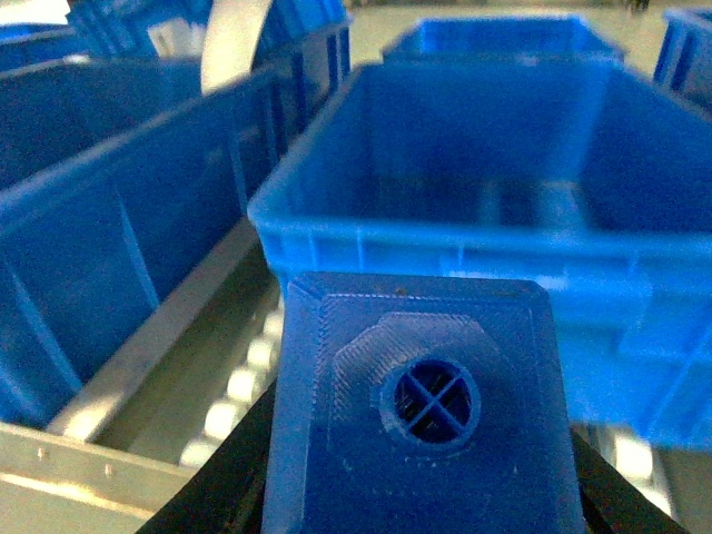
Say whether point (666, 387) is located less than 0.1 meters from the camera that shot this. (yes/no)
no
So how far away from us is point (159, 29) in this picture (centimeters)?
Seen from the camera, point (159, 29) lies at a depth of 67.4 centimeters.
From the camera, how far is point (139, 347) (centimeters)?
The distance between the lens and point (139, 347) is 37.8 centimeters.
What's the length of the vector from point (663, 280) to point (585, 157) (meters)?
The Euclidean distance from point (663, 280) to point (585, 157) measures 0.424 meters.
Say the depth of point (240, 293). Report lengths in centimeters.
The distance between the lens and point (240, 293) is 47.0 centimeters.
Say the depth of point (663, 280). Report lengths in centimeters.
From where the picture was taken, point (663, 280) is about 22.2 centimeters away.
